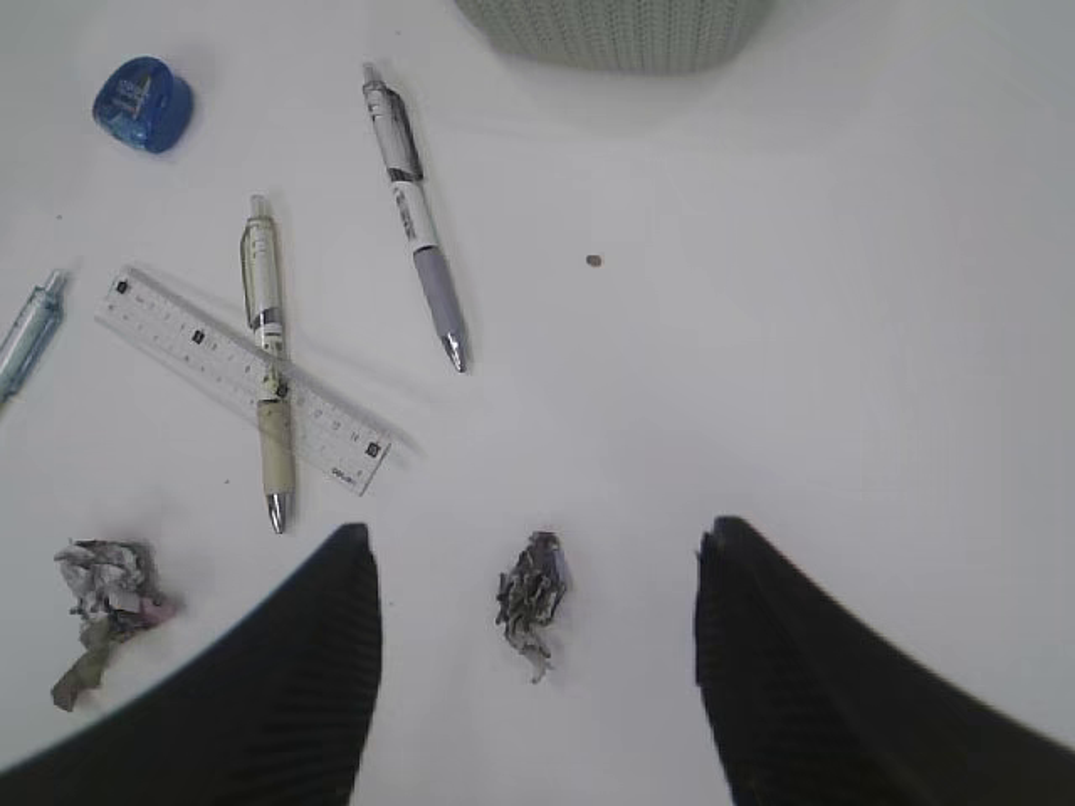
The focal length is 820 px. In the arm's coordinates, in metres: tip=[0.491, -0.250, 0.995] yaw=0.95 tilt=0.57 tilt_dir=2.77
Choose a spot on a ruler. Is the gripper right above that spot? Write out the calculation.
Ruler: at (338, 437)
Spot straight below the gripper: (607, 497)
Gap right in the picture ≈ -0.108 m
Gap up in the picture ≈ 0.026 m
Picture right, in the arm's axes = (cos(yaw), sin(yaw)) = (cos(0.95), sin(0.95)) = (0.582, 0.813)
Picture up, in the arm's axes = (-sin(yaw), cos(yaw)) = (-0.813, 0.582)
Move = gap right × picture right + gap up × picture up = -0.108 × (0.582, 0.813) + 0.026 × (-0.813, 0.582) = (-0.084, -0.073) m
Target = tip + move = (0.491, -0.250) + (-0.084, -0.073) = (0.407, -0.323) m
Distance to move = √((-0.084)² + (-0.073)²) = 0.111 m
Lined up (within 0.02 m)? 0.111 ≥ 0.02, so no
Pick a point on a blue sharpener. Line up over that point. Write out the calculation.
Blue sharpener: at (143, 104)
Spot straight below the gripper: (607, 497)
Gap right in the picture ≈ -0.206 m
Gap up in the picture ≈ 0.178 m
Picture right, in the arm's axes = (cos(yaw), sin(yaw)) = (cos(0.95), sin(0.95)) = (0.582, 0.813)
Picture up, in the arm's axes = (-sin(yaw), cos(yaw)) = (-0.813, 0.582)
Move = gap right × picture right + gap up × picture up = -0.206 × (0.582, 0.813) + 0.178 × (-0.813, 0.582) = (-0.265, -0.064) m
Target = tip + move = (0.491, -0.250) + (-0.265, -0.064) = (0.226, -0.314) m
Distance to move = √((-0.265)² + (-0.064)²) = 0.273 m
Already lined up (within 0.02 m)? 0.273 ≥ 0.02, so no
